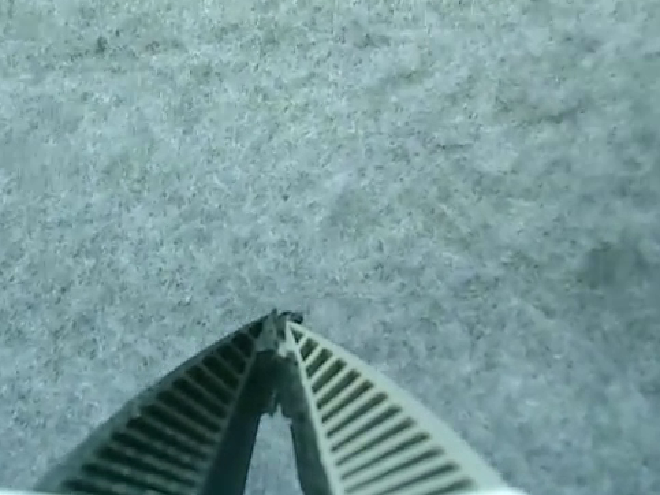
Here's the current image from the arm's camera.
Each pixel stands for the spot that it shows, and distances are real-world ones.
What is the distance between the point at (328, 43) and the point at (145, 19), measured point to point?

6.6 cm

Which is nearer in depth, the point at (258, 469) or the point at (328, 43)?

the point at (258, 469)

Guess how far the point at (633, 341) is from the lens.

14.5 cm

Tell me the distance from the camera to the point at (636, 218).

15.3 cm

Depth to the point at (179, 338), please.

16.8 cm

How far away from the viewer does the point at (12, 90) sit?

20.7 cm

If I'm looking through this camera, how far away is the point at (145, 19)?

20.3 cm

